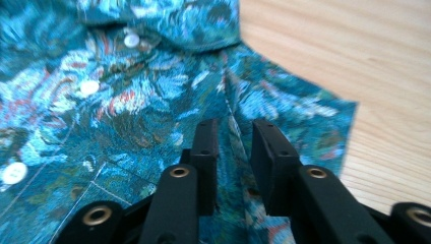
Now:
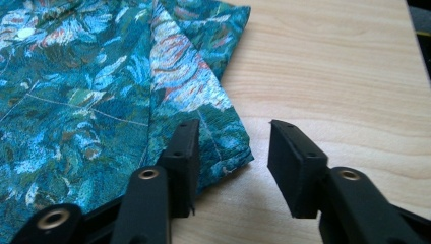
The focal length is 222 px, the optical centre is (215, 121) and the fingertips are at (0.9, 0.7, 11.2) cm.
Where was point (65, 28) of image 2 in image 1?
[136, 91]
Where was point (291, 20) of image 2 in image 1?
[390, 118]
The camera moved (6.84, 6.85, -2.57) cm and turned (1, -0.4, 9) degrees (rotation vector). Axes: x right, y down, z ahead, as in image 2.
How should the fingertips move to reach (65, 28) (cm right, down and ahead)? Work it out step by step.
In image 1: (136, 91)
Lens distortion: small
Corrected for the turn = (136, 91) rotated by (-1, 0.4, -9) degrees = (134, 108)
Disparity in y = 108 - 28 = 80 px
Pixels from centre = 108 - 121 = -13 px
Depth = (focal length * move down - pixels from centre * move ahead) / disparity = (222 * 6.85 - (-13) * (-2.57)) / 80 = (1520.7 - 33.41) / 80 = 1487.29 / 80 = 18.6 cm
Right of the camera ≈ -12.7 cm
Down from the camera ≈ -7.9 cm
Offset = (right, down, depth) - fingertips = (-12.7, -7.9, 18.6) - (0.9, 0.7, 11.2) = (-13.6, -8.6, 7.4) cm
Would closing now pinch that exact spot? no
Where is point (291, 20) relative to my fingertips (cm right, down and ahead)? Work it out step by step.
In image 1: (390, 118)
Lens distortion: small
Corrected for the turn = (390, 118) rotated by (-1, 0.4, -9) degrees = (390, 94)
Disparity in x = 390 - 291 = 99 px
Pixels from centre = 390 - 215 = 175 px
Depth = (focal length * move right - pixels from centre * move ahead) / disparity = (222 * 6.84 - 175 * (-2.57)) / 99 = (1518.48 - (-449.75)) / 99 = 1968.23 / 99 = 19.9 cm
Right of the camera ≈ 6.9 cm
Down from the camera ≈ -9.2 cm
Offset = (right, down, depth) - fingertips = (6.9, -9.2, 19.9) - (0.9, 0.7, 11.2) = (6.0, -9.9, 8.7) cm
Would closing now pinch that exact spot? no
